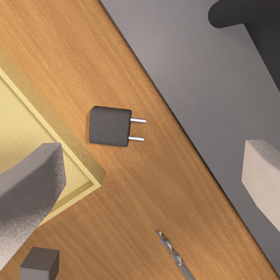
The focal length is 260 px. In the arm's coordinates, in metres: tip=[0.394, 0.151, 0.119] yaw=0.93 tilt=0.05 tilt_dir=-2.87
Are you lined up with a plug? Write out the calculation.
Plug: pixel (112, 126)
Going straight down, the gripper lands at: (158, 101)
Gap right in the picture ≈ -0.043 m
Gap up in the picture ≈ -0.019 m
Picture right, in the arm's axes = (cos(yaw), sin(yaw)) = (cos(0.93), sin(0.93)) = (0.598, 0.802)
Picture up, in the arm's axes = (-sin(yaw), cos(yaw)) = (-0.802, 0.598)
Move = gap right × picture right + gap up × picture up = -0.043 × (0.598, 0.802) + (-0.019) × (-0.802, 0.598) = (-0.010, -0.046) m
New position = tip + move = (0.394, 0.151) + (-0.010, -0.046) = (0.384, 0.105) m
Length of the move = √((-0.010)² + (-0.046)²) = 0.047 m
Lined up (within 0.02 m)? 0.047 ≥ 0.02, so no
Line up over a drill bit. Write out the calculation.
Drill bit: pixel (176, 257)
Going straight down, the gripper lands at: (158, 101)
Gap right in the picture ≈ 0.020 m
Gap up in the picture ≈ -0.184 m
Picture right, in the arm's axes = (cos(yaw), sin(yaw)) = (cos(0.93), sin(0.93)) = (0.598, 0.802)
Picture up, in the arm's axes = (-sin(yaw), cos(yaw)) = (-0.802, 0.598)
Move = gap right × picture right + gap up × picture up = 0.020 × (0.598, 0.802) + (-0.184) × (-0.802, 0.598) = (0.160, -0.094) m
New position = tip + move = (0.394, 0.151) + (0.160, -0.094) = (0.554, 0.057) m
Length of the move = √(0.160² + (-0.094)²) = 0.186 m
Lined up already (within 0.02 m)? 0.186 ≥ 0.02, so no
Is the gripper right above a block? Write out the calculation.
Block: pixel (40, 265)
Going straight down, the gripper lands at: (158, 101)
Gap right in the picture ≈ -0.132 m
Gap up in the picture ≈ -0.179 m
Picture right, in the arm's axes = (cos(yaw), sin(yaw)) = (cos(0.93), sin(0.93)) = (0.598, 0.802)
Picture up, in the arm's axes = (-sin(yaw), cos(yaw)) = (-0.802, 0.598)
Move = gap right × picture right + gap up × picture up = -0.132 × (0.598, 0.802) + (-0.179) × (-0.802, 0.598) = (0.065, -0.213) m
New position = tip + move = (0.394, 0.151) + (0.065, -0.213) = (0.459, -0.062) m
Length of the move = √(0.065² + (-0.213)²) = 0.223 m
Lined up (within 0.02 m)? 0.223 ≥ 0.02, so no
